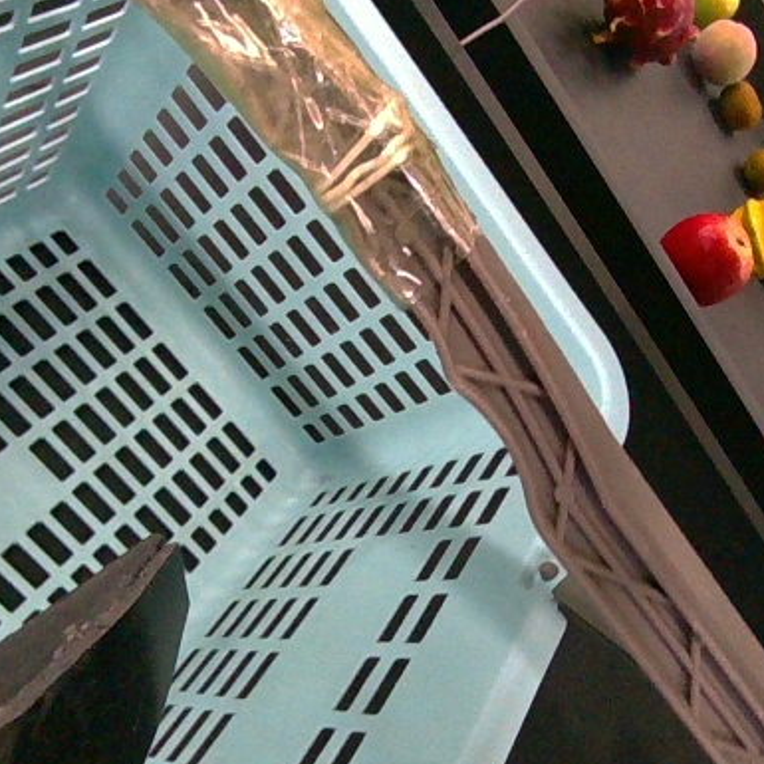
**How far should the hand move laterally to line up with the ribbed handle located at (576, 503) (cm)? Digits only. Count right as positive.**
+1.2

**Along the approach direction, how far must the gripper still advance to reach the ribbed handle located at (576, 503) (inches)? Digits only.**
0.7

